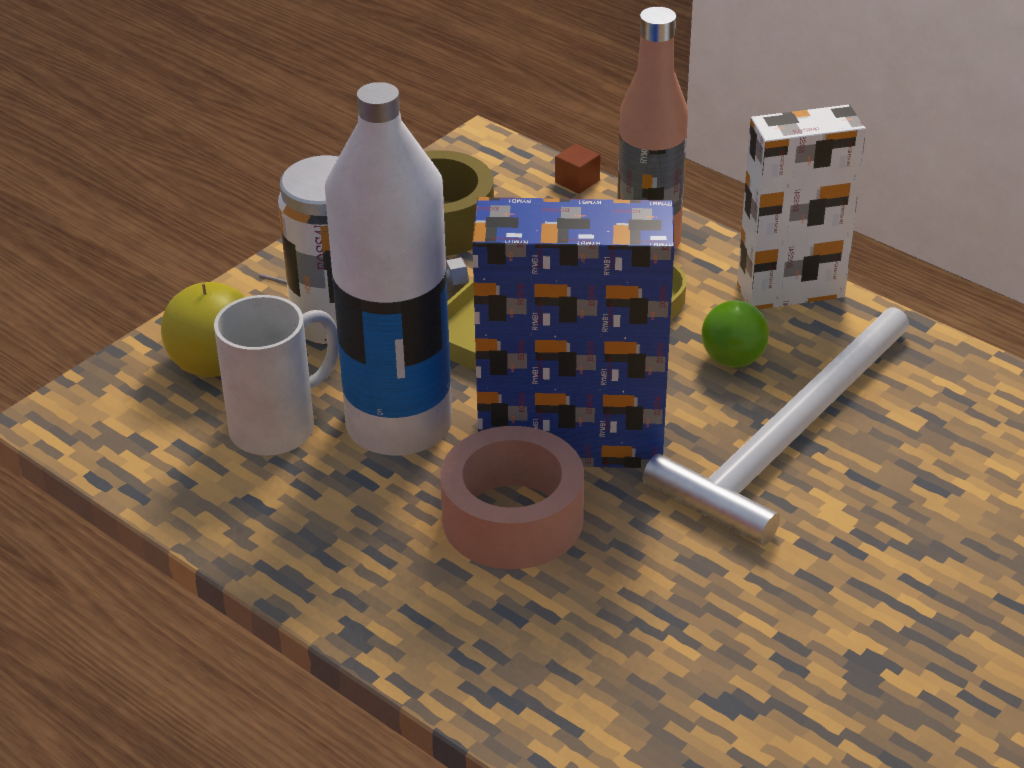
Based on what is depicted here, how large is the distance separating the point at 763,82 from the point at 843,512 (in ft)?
6.44

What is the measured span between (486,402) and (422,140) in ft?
7.18

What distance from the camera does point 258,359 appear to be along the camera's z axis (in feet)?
4.83

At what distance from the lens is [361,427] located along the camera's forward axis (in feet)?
5.01

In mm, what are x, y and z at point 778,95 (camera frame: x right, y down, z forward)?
(466, -504, 3320)

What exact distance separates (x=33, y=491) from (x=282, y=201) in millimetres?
1434

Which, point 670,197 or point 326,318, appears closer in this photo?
point 326,318

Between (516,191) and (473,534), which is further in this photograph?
(516,191)

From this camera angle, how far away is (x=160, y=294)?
324.6cm

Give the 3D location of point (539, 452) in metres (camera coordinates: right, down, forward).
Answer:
(0.021, 0.053, 1.473)

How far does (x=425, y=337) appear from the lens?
4.814ft

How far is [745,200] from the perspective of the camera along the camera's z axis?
64.56 inches

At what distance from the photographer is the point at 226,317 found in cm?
150.8

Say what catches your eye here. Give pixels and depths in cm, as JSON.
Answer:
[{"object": "ball", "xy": [735, 333], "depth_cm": 157.5}, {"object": "block", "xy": [577, 168], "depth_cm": 179.9}]

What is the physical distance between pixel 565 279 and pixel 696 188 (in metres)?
2.12

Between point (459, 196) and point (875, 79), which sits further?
point (875, 79)

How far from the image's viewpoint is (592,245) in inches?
54.33

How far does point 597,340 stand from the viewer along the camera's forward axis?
56.53 inches
